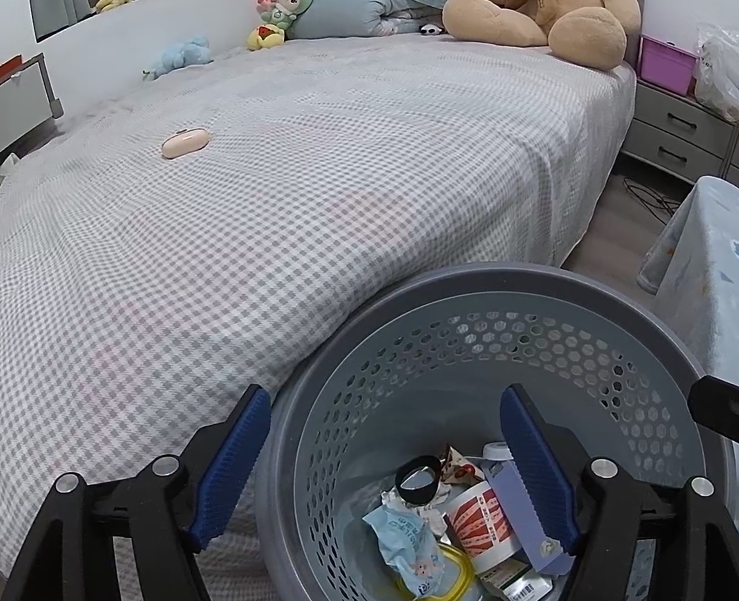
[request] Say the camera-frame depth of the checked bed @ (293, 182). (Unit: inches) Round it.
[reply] approximately 9 in
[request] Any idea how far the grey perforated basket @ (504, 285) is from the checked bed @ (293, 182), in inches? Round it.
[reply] approximately 6 in
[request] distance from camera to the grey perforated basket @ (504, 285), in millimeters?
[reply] approximately 242 mm
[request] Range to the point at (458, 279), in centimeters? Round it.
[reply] approximately 24 cm
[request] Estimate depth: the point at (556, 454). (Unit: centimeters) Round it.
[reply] approximately 8 cm
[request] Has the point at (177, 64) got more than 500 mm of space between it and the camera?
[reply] yes
